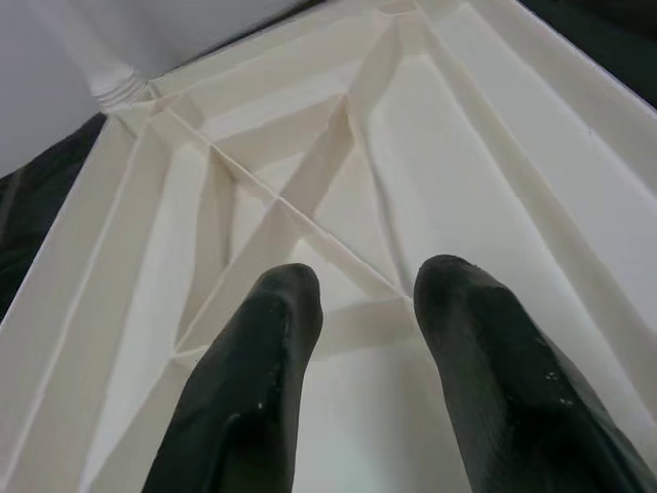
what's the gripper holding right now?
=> it doesn't look like it's holding anything, there's a gap between the two fingers.
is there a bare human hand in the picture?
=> no, there isn't
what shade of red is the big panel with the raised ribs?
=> it isn't red, the ribbed panel is white or off-white.
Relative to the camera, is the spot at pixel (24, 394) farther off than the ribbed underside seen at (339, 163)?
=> No.
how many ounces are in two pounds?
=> there are 32 ounces in two pounds.
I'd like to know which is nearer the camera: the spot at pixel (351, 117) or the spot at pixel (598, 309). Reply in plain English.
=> Of the spot at pixel (351, 117) and the spot at pixel (598, 309), the camera is closer to the spot at pixel (598, 309).
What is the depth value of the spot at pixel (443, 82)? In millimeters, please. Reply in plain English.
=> The estimated depth of the spot at pixel (443, 82) from the camera is 275 mm.
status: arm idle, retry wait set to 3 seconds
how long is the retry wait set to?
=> 3 seconds
